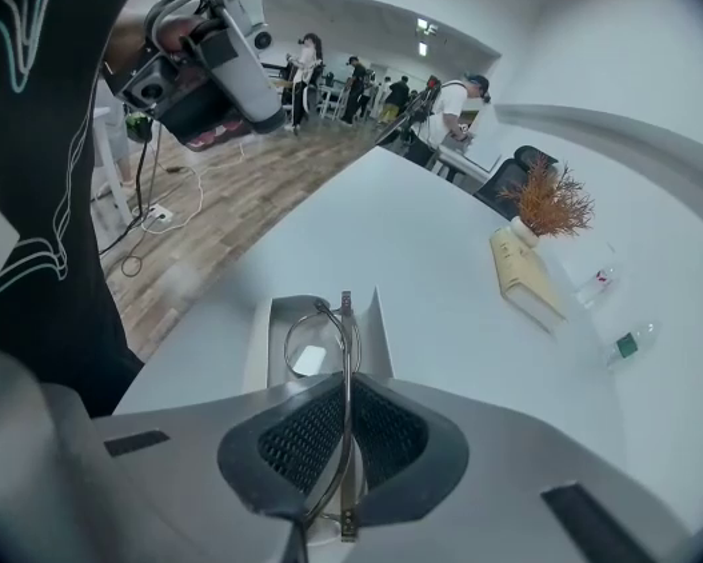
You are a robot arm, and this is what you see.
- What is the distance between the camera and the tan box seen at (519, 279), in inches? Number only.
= 11.1
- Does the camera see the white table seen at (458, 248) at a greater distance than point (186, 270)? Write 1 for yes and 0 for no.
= 0
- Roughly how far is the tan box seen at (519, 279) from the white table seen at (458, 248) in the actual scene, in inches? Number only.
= 4.8
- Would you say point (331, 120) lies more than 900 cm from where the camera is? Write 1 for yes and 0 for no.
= 0
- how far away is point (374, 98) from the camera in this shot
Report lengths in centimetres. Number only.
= 353.5
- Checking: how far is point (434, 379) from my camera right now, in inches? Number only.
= 6.9
